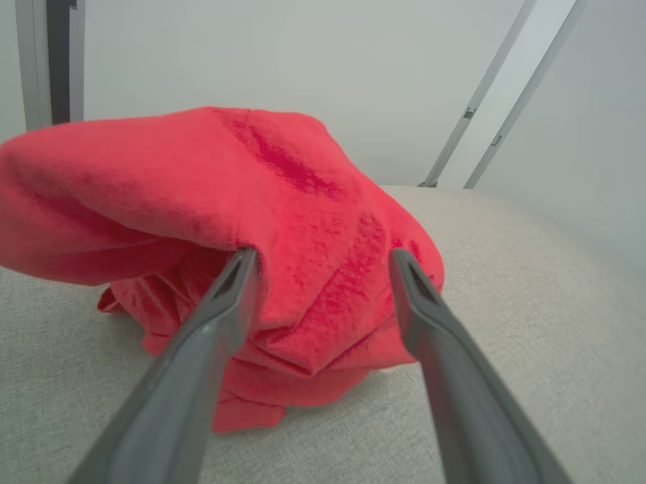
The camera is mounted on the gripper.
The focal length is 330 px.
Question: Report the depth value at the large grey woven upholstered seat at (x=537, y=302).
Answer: about 382 mm

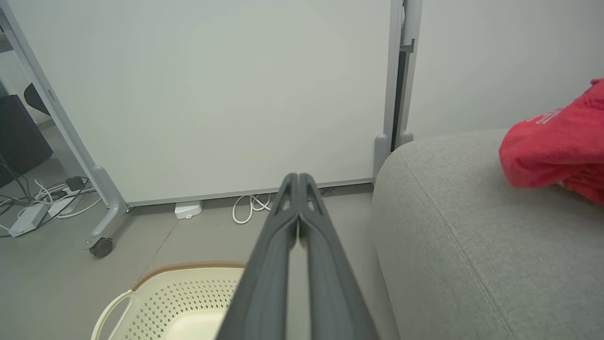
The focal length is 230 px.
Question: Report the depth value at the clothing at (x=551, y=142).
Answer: about 192 mm

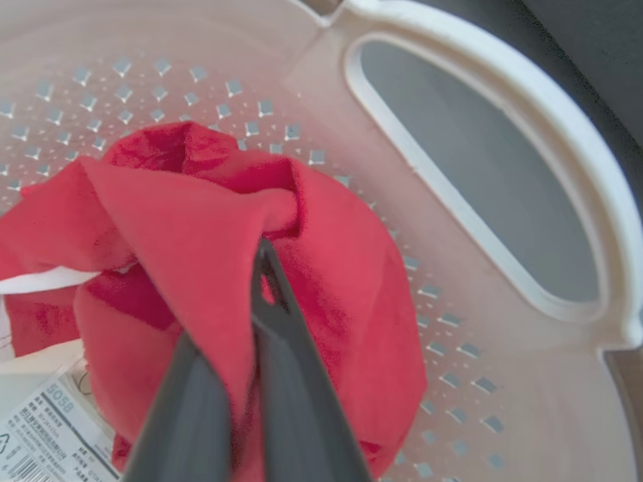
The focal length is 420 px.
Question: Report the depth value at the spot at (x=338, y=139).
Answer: about 122 mm

